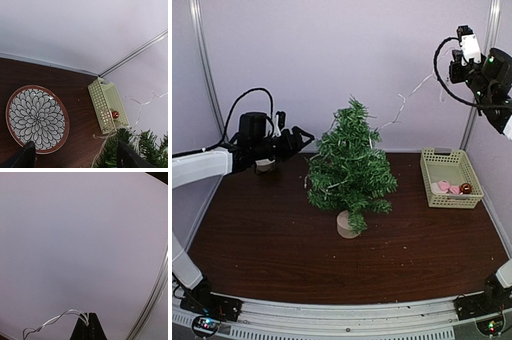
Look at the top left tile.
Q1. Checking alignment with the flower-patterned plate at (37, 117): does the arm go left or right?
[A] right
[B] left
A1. [B] left

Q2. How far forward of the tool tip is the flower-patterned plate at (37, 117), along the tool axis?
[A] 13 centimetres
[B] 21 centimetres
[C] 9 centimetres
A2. [B] 21 centimetres

